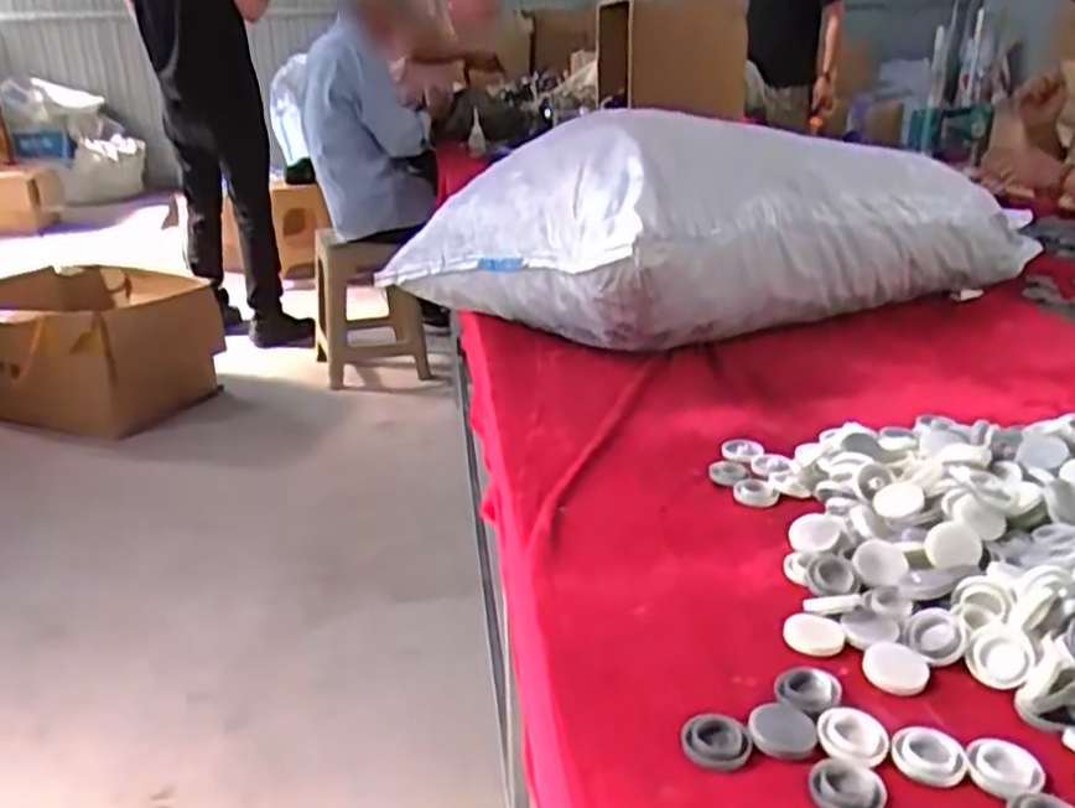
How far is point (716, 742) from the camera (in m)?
0.456
